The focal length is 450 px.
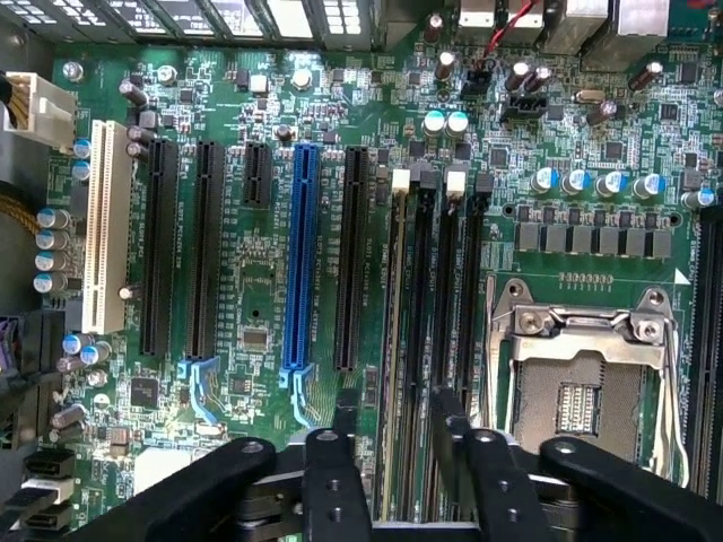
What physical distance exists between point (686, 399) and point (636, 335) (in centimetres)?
3.5

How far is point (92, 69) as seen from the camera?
189 mm

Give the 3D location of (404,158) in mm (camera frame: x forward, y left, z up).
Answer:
(183, -18, 48)

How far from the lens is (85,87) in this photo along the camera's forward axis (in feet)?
0.62

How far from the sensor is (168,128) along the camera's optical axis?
0.617 feet

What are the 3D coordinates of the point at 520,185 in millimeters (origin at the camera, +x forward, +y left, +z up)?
(180, -65, 37)

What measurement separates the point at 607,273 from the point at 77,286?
0.22 meters

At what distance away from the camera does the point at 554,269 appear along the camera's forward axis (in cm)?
17.9

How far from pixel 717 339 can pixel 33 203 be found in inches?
11.27

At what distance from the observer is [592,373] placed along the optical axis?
0.18 meters

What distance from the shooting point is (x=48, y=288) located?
182mm

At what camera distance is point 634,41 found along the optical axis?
15.4 cm

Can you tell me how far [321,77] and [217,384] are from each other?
0.14 meters

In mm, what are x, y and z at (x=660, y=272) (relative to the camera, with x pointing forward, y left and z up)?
(177, -120, 1)

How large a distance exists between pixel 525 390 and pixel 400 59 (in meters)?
0.14

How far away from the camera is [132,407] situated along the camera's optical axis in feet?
0.63

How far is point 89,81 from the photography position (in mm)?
189
